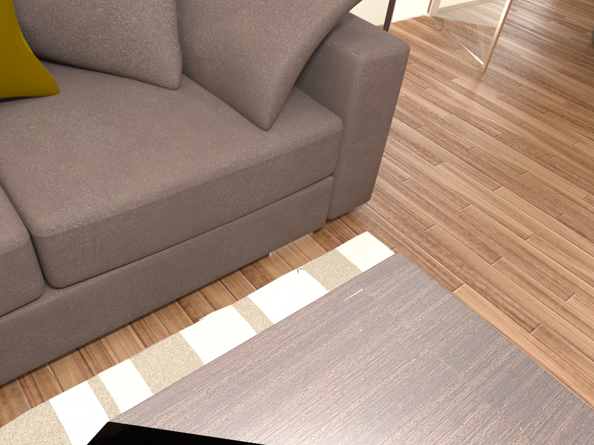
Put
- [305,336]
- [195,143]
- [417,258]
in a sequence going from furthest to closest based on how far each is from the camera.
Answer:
[417,258] → [195,143] → [305,336]

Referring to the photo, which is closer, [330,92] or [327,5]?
[327,5]

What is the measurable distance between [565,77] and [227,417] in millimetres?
3560

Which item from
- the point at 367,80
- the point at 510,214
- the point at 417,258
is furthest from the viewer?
the point at 510,214

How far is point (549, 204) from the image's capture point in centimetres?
242

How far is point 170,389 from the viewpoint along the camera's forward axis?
0.92 metres

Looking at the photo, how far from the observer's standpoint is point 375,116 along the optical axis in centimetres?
183

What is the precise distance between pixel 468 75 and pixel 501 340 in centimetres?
271

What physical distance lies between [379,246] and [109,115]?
1.12 metres

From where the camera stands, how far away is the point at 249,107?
158cm

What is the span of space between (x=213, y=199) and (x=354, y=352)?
69 cm

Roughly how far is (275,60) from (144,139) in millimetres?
445

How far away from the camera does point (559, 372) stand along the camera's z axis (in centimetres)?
172

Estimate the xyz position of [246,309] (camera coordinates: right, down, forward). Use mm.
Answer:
(-174, 300, 1765)

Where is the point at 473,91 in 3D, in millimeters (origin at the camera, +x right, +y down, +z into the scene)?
(1102, -819, 3221)

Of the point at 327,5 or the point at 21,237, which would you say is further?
the point at 327,5

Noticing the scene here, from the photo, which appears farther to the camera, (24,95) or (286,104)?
(286,104)

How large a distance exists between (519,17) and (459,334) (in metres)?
4.16

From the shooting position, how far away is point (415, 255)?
2063 mm

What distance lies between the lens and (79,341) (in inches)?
59.7

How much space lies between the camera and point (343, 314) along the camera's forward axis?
3.58 ft

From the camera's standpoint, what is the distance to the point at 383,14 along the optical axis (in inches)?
100

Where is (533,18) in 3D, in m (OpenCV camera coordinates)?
(2.02, -1.75, 4.41)
